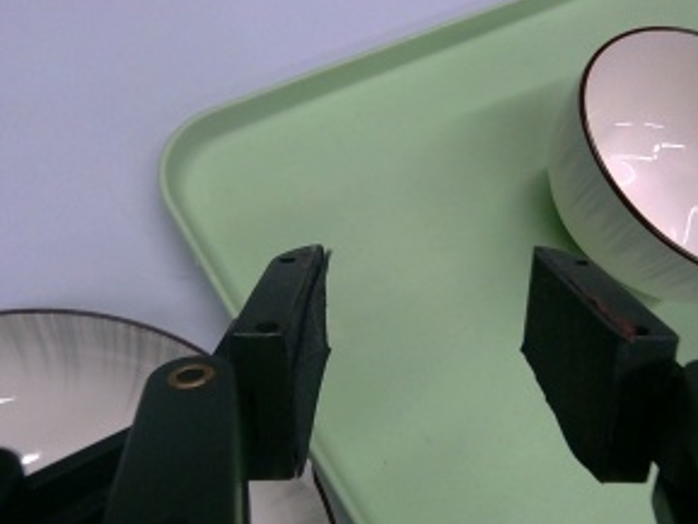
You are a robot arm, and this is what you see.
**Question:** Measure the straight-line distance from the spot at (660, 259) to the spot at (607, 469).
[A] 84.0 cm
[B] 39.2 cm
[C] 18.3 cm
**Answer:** C

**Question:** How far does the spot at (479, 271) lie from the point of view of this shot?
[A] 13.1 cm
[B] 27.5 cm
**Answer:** B

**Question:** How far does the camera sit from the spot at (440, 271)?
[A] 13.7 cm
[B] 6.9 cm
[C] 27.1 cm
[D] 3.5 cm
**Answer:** C

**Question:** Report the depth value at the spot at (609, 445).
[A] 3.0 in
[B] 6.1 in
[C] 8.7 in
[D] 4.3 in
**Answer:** A

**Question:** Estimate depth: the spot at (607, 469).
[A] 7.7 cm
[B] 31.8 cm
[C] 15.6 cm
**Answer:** A

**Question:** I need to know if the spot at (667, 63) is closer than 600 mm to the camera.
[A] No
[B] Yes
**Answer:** B

